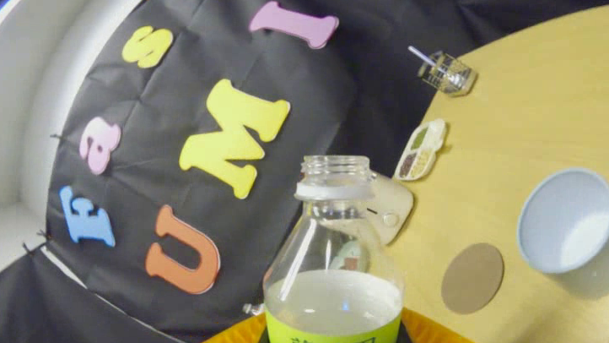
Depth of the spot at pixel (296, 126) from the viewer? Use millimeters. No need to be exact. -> around 799 millimetres
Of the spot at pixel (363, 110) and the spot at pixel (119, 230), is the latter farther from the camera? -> yep
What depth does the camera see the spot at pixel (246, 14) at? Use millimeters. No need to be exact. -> around 804 millimetres
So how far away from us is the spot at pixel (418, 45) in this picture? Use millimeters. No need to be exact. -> around 733 millimetres
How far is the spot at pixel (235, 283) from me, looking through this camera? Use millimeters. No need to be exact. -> around 837 millimetres
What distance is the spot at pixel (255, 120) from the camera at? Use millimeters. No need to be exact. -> around 820 millimetres
